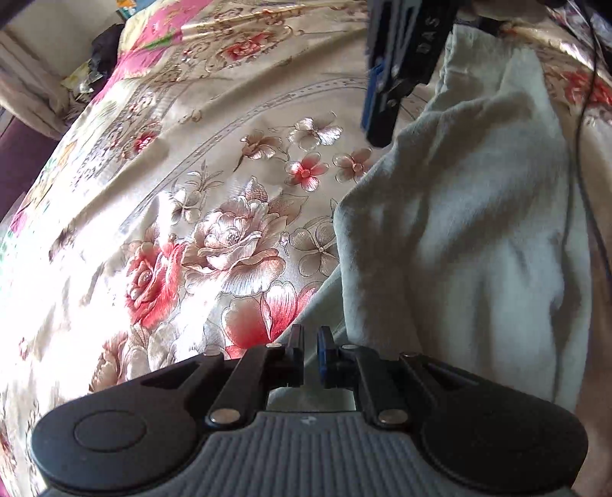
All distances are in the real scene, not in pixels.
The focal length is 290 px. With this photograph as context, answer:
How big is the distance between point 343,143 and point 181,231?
173 millimetres

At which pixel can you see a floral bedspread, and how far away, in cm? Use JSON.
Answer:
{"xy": [191, 191], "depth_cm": 27.3}

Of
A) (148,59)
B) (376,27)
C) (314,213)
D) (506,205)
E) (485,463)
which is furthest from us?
(148,59)

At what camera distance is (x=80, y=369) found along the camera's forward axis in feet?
0.752

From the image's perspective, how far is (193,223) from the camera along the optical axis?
255 mm

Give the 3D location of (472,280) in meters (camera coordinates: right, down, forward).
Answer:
(0.097, 0.009, 0.148)

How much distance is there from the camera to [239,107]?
1.051ft

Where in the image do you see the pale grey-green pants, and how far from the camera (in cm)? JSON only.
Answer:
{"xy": [477, 229], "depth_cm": 15.8}

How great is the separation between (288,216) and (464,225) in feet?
0.436

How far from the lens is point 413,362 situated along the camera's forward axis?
3.30 inches

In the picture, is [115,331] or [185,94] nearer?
[115,331]

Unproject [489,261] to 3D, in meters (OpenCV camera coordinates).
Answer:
(0.112, -0.002, 0.149)

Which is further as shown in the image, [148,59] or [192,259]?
[148,59]

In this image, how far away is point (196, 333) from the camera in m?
0.208

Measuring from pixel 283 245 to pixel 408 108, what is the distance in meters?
0.183

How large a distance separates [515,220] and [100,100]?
1.055 metres

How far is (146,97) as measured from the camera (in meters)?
0.433

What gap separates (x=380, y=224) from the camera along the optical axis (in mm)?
171

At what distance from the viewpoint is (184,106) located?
1.241 feet

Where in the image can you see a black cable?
(578, 153)
